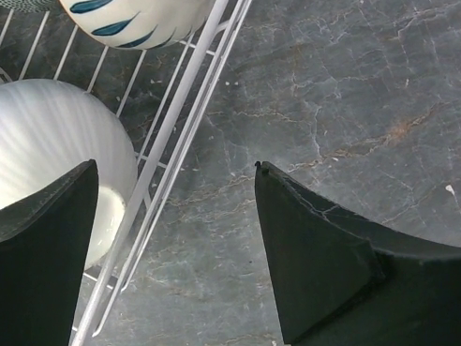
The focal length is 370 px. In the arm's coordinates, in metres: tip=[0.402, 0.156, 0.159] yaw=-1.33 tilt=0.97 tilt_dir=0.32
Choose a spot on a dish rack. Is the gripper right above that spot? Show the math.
Dish rack: at (203, 52)
Going straight down, the gripper lands at: (198, 167)
Offset right in the picture ~ 0.012 m
Offset up in the picture ~ 0.052 m
Picture right, in the arm's axes = (cos(yaw), sin(yaw)) = (cos(-1.33), sin(-1.33)) = (0.238, -0.971)
Picture up, in the arm's axes = (-sin(yaw), cos(yaw)) = (0.971, 0.238)
Move = offset right * picture right + offset up * picture up = 0.012 * (0.238, -0.971) + 0.052 * (0.971, 0.238) = (0.053, 0.001) m
New position = tip + move = (0.402, 0.156) + (0.053, 0.001) = (0.455, 0.157) m
Distance to move = sqrt(0.053**2 + 0.001**2) = 0.053 m
Lined up (within 0.02 m)? 0.053 >= 0.02, so no
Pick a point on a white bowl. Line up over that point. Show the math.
White bowl: at (26, 131)
Going straight down, the gripper lands at: (198, 167)
Offset right in the picture ~ -0.071 m
Offset up in the picture ~ 0.020 m
Picture right, in the arm's axes = (cos(yaw), sin(yaw)) = (cos(-1.33), sin(-1.33)) = (0.238, -0.971)
Picture up, in the arm's axes = (-sin(yaw), cos(yaw)) = (0.971, 0.238)
Move = offset right * picture right + offset up * picture up = -0.071 * (0.238, -0.971) + 0.020 * (0.971, 0.238) = (0.003, 0.074) m
New position = tip + move = (0.402, 0.156) + (0.003, 0.074) = (0.405, 0.230) m
Distance to move = sqrt(0.003**2 + 0.074**2) = 0.074 m
Lined up before moving (within 0.02 m)? 0.074 >= 0.02, so no
